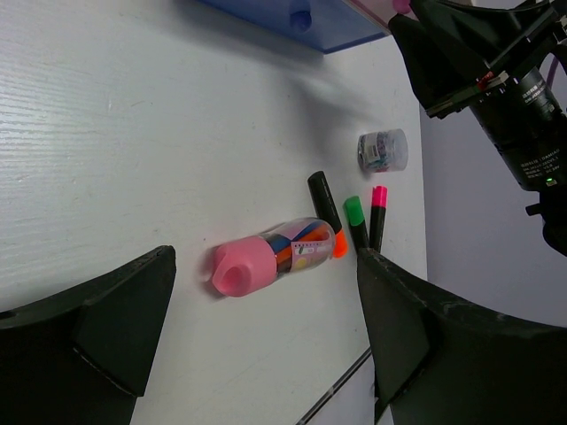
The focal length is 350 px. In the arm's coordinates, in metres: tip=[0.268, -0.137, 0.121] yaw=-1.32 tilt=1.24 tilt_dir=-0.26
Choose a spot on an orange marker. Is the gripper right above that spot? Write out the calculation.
Orange marker: at (322, 197)
Going straight down, the gripper lands at: (123, 251)
Offset right in the picture ≈ 0.224 m
Offset up in the picture ≈ 0.058 m
Picture right, in the arm's axes = (cos(yaw), sin(yaw)) = (cos(-1.32), sin(-1.32)) = (0.248, -0.969)
Picture up, in the arm's axes = (-sin(yaw), cos(yaw)) = (0.969, 0.248)
Move = offset right * picture right + offset up * picture up = 0.224 * (0.248, -0.969) + 0.058 * (0.969, 0.248) = (0.112, -0.203) m
Target = tip + move = (0.268, -0.137) + (0.112, -0.203) = (0.380, -0.340) m
Length of the move = sqrt(0.112^2 + (-0.203)^2) = 0.232 m
Lined up (within 0.02 m)? 0.232 >= 0.02, so no
